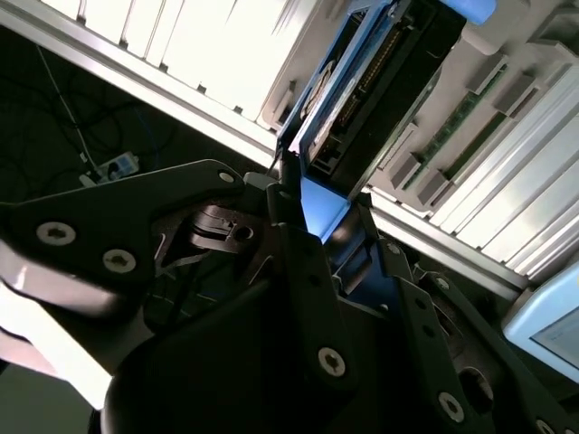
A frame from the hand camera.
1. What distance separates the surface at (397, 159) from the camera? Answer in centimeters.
35.6 centimeters
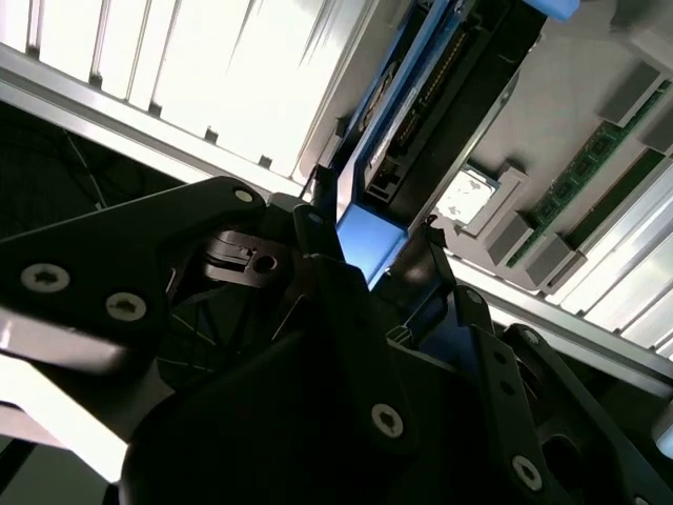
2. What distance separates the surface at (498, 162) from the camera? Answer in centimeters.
27.1 centimeters
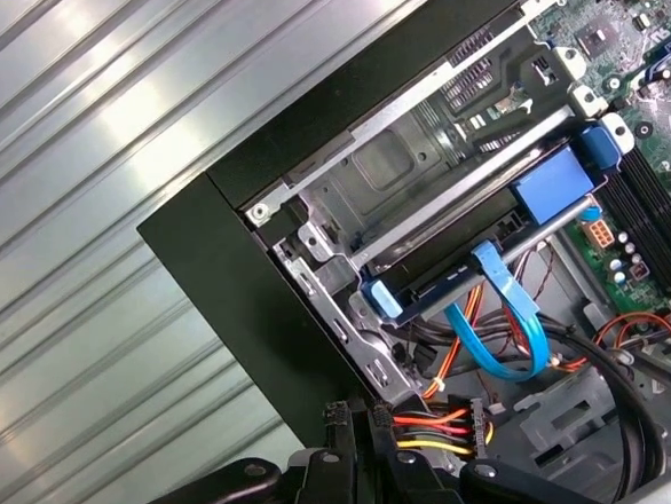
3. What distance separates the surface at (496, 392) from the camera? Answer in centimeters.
35.8 centimeters
